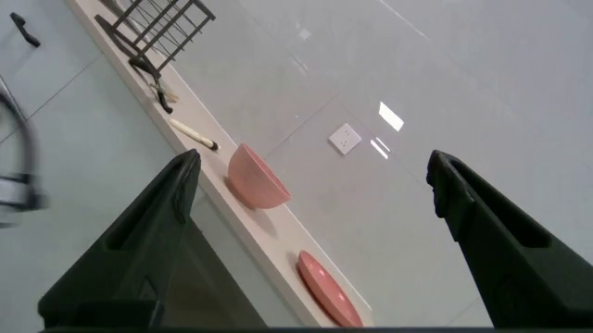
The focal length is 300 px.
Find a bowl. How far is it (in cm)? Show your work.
Pixel: (255, 178)
Edges: (230, 156), (273, 207)
Size in pixels = √((273 - 230)² + (207 - 156)²) = 67 px
True size ≈ 12.8 cm
Distance from the camera = focal length · true size / size in pixels = 300 · 12.8 / 67 = 57.3 cm
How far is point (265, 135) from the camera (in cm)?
117.5
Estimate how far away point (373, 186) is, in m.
1.04
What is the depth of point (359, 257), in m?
1.01
